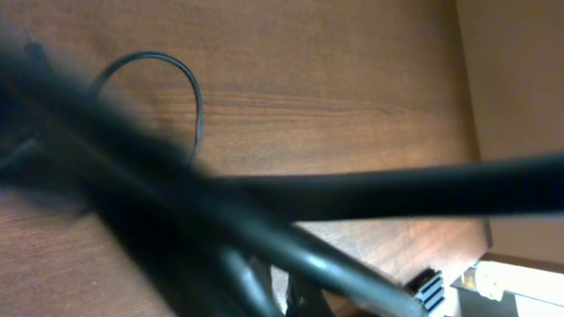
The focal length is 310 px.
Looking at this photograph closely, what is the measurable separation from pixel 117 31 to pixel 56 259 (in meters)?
0.213

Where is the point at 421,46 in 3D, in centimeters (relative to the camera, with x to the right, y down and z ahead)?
(31.3, -25.1, 68.2)

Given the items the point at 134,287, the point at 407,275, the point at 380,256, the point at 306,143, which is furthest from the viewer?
the point at 407,275

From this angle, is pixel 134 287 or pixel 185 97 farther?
pixel 185 97

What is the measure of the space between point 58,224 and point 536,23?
1.002 m

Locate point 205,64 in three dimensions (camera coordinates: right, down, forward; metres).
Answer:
(-0.088, -0.108, 0.352)

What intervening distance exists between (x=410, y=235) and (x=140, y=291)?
1.596ft

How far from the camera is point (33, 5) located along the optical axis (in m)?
0.260

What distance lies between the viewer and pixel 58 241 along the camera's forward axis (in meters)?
0.255

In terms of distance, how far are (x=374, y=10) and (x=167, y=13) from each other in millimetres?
411

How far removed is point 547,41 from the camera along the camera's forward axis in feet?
2.331

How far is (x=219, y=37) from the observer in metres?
0.367

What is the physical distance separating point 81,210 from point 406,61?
0.623 m

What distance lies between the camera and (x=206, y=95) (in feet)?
1.146

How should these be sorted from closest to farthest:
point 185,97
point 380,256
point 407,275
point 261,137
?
1. point 185,97
2. point 261,137
3. point 380,256
4. point 407,275

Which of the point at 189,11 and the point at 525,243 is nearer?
the point at 189,11

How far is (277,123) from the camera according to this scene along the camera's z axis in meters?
0.409

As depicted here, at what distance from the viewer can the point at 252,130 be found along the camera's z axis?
0.383 metres

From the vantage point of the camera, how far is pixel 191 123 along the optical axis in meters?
0.336

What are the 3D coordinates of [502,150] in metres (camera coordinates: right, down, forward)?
(0.591, -0.022, 0.806)

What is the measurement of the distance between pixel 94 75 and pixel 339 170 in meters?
0.337

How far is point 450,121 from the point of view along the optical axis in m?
0.740

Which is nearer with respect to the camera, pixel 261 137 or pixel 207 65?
pixel 207 65
